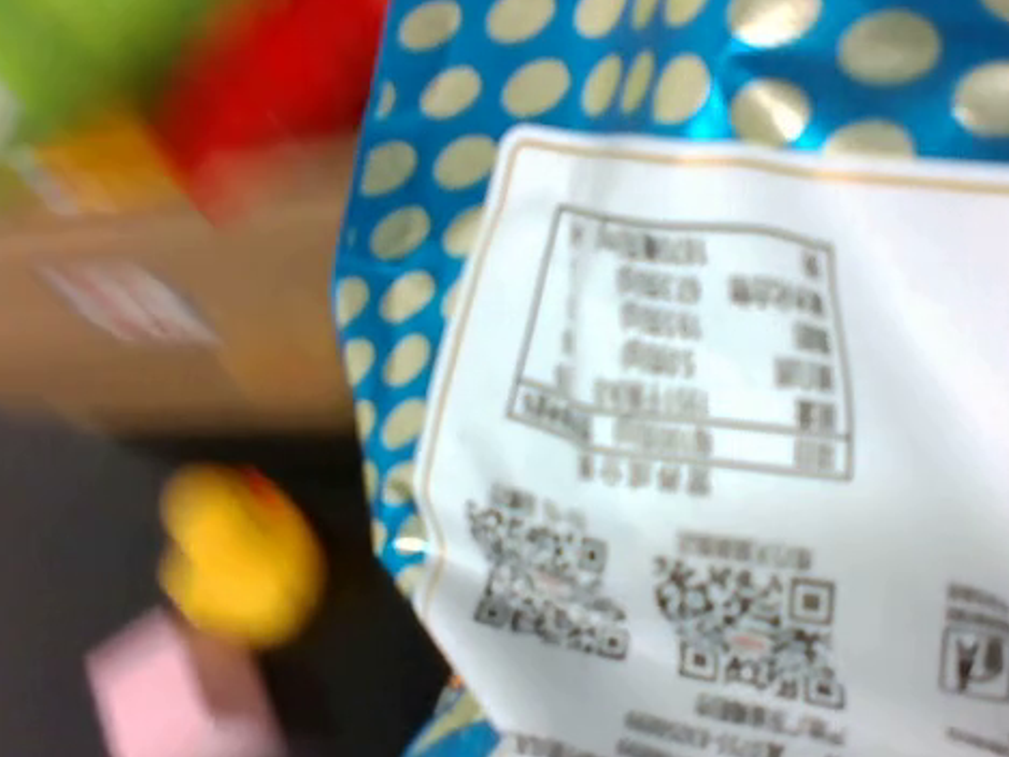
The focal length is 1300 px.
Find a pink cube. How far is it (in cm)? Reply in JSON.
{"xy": [186, 710], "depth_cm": 43.7}
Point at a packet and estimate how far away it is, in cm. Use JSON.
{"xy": [992, 474], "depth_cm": 10.8}
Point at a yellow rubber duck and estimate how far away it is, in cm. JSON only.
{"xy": [242, 570], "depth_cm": 43.7}
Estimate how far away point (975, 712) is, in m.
0.117
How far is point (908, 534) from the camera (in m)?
0.113
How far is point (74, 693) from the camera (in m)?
0.503
